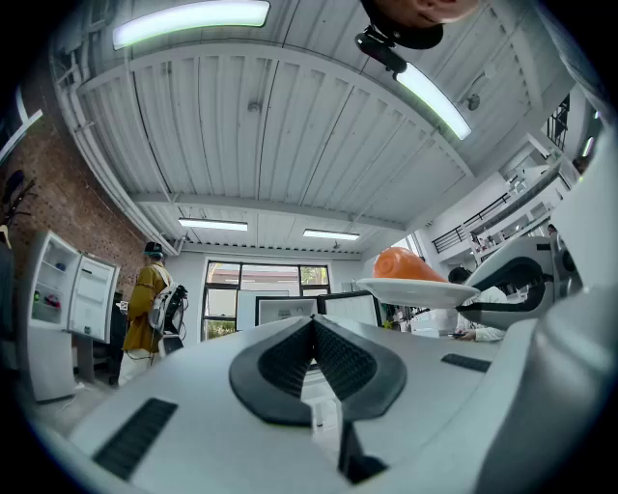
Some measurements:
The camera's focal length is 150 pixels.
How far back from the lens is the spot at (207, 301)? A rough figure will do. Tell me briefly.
Maybe 3.2 m.

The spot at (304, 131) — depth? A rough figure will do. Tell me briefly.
Roughly 1.4 m from the viewpoint.

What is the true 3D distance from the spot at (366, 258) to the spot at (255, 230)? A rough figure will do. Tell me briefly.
Just about 3.6 m.

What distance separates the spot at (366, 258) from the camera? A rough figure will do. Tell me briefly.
The spot at (366, 258) sits about 4.7 m away.

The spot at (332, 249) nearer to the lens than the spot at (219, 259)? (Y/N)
N.

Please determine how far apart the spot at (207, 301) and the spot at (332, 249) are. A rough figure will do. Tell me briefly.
I'd say 3.8 m.

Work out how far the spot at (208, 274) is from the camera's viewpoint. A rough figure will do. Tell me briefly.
3.4 m, roughly.

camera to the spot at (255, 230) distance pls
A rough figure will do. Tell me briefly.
About 3.0 m.

